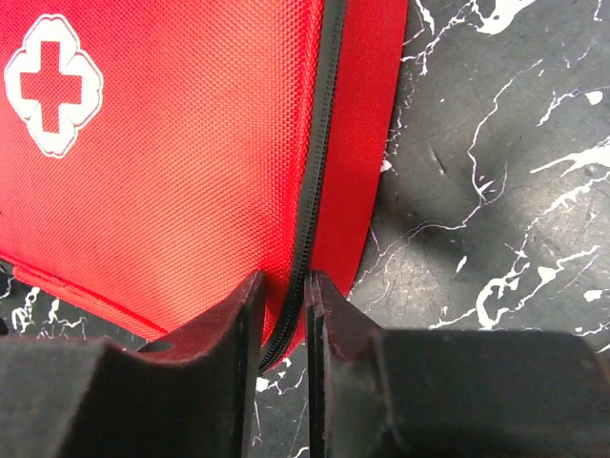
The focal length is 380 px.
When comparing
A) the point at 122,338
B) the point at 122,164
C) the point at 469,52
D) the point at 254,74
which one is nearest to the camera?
the point at 254,74

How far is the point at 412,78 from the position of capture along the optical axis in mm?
195

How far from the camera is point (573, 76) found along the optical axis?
0.165 meters

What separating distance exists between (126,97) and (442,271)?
0.573ft

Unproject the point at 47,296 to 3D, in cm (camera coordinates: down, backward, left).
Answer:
(6.7, -38.9, 27.1)

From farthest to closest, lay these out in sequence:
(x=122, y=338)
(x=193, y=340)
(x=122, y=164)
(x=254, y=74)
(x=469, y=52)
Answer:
(x=122, y=338), (x=469, y=52), (x=122, y=164), (x=254, y=74), (x=193, y=340)

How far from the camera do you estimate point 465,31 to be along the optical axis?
0.591ft

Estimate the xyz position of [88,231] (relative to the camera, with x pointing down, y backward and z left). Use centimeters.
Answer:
(-0.1, -17.9, 10.5)

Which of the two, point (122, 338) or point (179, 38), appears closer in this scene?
point (179, 38)

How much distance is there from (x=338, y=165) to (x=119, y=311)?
0.441 feet

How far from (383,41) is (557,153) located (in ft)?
0.314

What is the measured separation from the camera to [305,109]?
123mm

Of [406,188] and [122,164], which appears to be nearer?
[122,164]

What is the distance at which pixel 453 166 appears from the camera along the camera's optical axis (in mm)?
194

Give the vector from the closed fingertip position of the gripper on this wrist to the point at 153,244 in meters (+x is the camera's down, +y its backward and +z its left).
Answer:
(-0.011, -0.014, 0.058)

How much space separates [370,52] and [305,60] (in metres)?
0.044

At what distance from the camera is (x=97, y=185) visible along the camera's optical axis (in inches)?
6.58

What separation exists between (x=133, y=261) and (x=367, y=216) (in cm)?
11.9

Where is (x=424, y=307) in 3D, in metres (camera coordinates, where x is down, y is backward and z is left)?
(0.043, -0.213, -0.068)

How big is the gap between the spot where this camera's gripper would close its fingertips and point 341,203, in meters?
0.040

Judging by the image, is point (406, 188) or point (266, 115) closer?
point (266, 115)

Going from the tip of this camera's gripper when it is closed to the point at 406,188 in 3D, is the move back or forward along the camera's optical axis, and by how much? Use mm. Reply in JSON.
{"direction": "forward", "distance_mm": 57}

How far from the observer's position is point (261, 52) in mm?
124

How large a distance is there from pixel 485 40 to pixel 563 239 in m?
0.102

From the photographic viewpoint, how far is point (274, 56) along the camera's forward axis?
0.123 metres

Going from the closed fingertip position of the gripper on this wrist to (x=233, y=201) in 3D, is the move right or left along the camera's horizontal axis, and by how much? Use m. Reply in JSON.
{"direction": "left", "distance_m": 0.019}

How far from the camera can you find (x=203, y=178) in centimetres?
14.4
